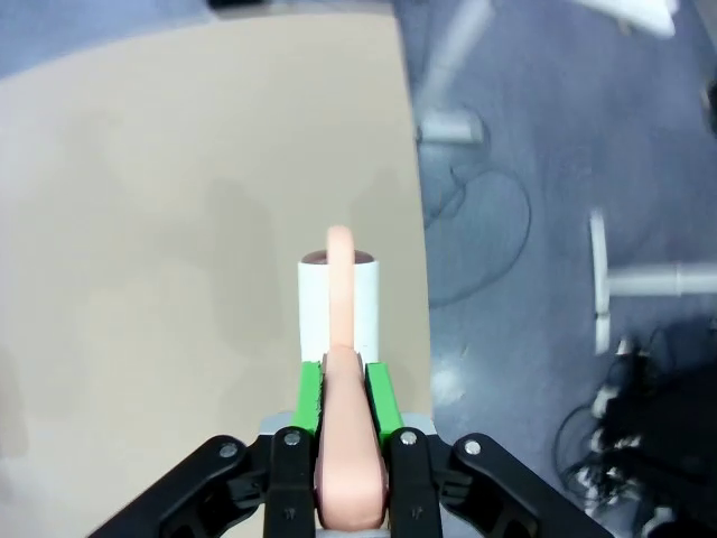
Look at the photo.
> Give me the direct distance from the roll at (314, 309) to the spot at (546, 151). In cm, please. Number only.
129.2
> Is the roll at (314, 309) less than 40 centimetres away from where the picture was taken?
yes
> distance from camera to the spot at (411, 490)? In cm, please. Number only.
8.4
